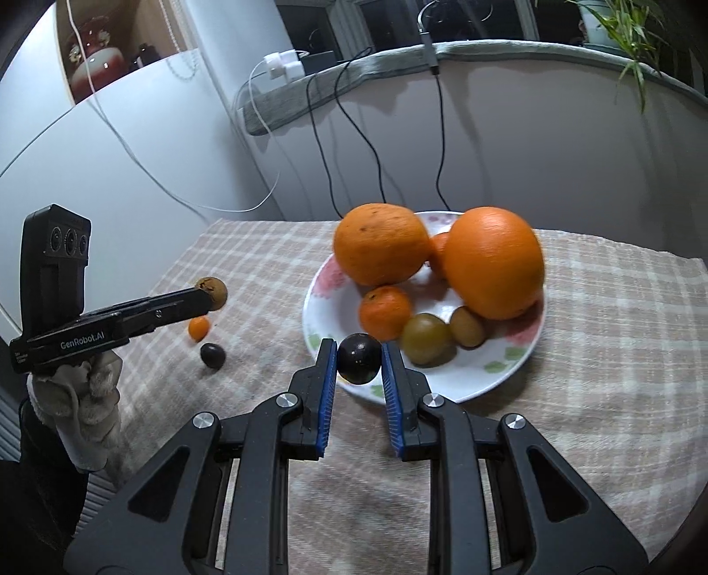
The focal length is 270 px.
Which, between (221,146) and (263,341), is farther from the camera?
(221,146)

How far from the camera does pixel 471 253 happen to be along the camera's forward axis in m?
0.139

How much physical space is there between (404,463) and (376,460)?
0.017m

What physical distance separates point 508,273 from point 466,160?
1.064 ft

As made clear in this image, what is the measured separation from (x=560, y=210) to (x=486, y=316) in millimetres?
349

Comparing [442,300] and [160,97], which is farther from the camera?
[160,97]

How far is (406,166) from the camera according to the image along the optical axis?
0.434m

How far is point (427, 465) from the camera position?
0.416 feet

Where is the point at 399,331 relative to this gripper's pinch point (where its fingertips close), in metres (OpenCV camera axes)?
(0.027, -0.003, 0.045)

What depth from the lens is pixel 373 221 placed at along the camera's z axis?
0.178 m

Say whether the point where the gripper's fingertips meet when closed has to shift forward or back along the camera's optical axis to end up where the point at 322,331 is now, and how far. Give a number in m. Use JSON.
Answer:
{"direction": "forward", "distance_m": 0.060}

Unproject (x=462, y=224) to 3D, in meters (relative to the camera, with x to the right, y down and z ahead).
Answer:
(0.064, -0.033, 0.153)

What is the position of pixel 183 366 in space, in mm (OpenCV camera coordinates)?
(-184, 94, 238)

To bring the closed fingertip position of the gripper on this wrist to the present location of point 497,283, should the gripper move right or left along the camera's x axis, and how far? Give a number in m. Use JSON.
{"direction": "right", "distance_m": 0.073}

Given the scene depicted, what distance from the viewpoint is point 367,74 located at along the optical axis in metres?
0.314

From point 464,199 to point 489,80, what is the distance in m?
0.212

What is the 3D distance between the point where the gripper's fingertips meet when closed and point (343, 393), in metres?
0.066

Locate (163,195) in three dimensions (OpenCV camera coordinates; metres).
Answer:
(-0.366, -0.159, 0.404)

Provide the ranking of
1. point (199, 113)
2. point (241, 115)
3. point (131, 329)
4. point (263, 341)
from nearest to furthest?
point (131, 329) < point (263, 341) < point (199, 113) < point (241, 115)

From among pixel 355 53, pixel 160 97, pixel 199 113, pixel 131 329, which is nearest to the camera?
pixel 131 329

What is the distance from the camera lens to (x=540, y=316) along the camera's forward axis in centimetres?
13.5

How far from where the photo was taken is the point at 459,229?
15.2cm

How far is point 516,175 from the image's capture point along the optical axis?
348mm

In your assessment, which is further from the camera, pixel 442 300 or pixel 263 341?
pixel 263 341

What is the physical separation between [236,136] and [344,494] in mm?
657

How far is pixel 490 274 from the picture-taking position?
13.1cm

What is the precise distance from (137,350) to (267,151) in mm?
472
